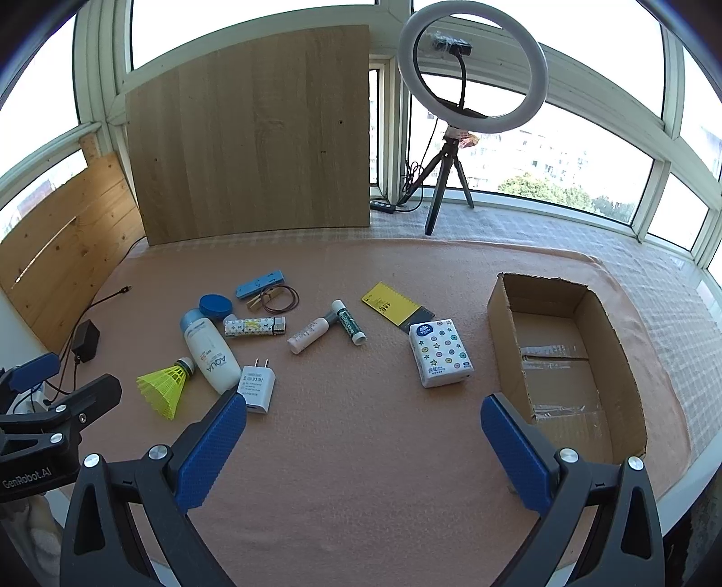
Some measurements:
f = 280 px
Next, the distance between the spot at pixel column 430, row 277 and the spot at pixel column 466, row 505. (Unit: m) Round it.
Answer:
0.32 meters
Next, the distance between the spot at pixel column 510, row 436 and the spot at pixel column 499, row 442. (Unit: m) Round it.
Answer:
0.01 meters
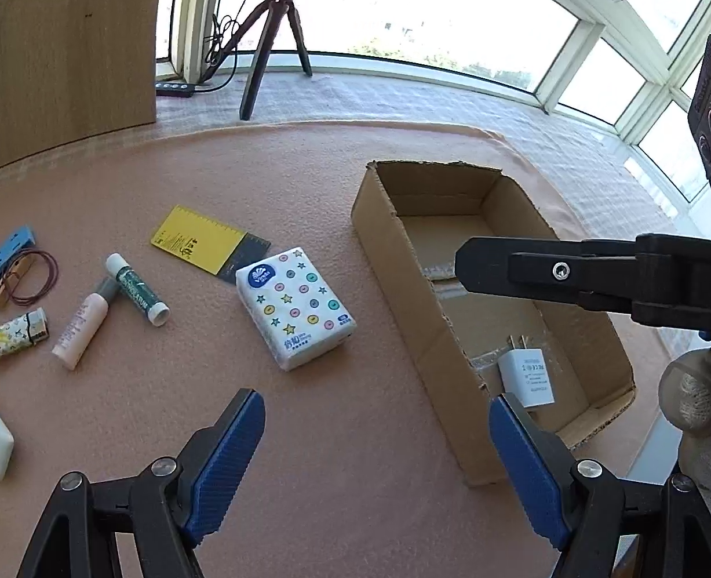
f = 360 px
Next, the distance between the white charger near column 527, row 374 and the green lip balm near column 137, row 291. (Unit: m) Round it.
Answer:
0.29 meters
Next, the distance between the open cardboard box near column 416, row 279 and the spot at pixel column 106, row 145. (Unit: m) Round it.
Answer:
0.37 meters
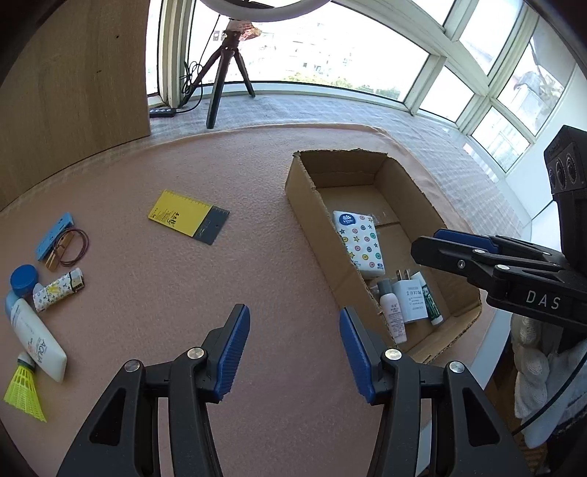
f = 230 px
Next, the distance between the yellow scraper card near column 187, row 216 and the spot at pixel column 327, row 233. (Unit: m) Round it.
Answer:
0.16 meters
Next, the distance between the spot at pixel column 363, row 421 and the spot at pixel column 193, row 323. (Unit: m) Round it.
Answer:
0.19 meters
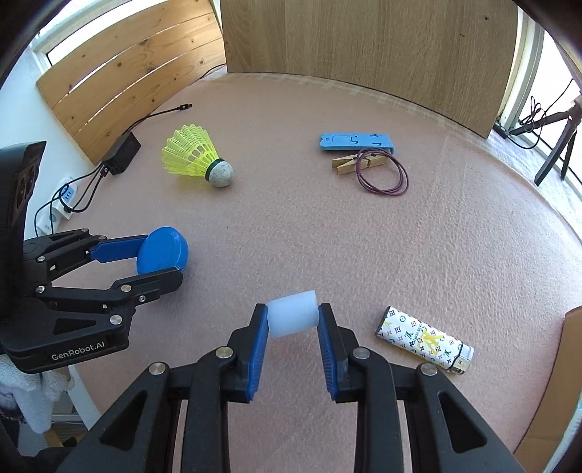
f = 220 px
Next, the distance between the spot at pixel column 234, row 193 and the white tube near column 291, row 318. (Unit: m) Round it.
Answer:
0.14 meters
Next, the distance between the spot at pixel column 359, row 310 and the spot at pixel column 414, row 217. (Unit: m) Round it.
Answer:
0.10 meters
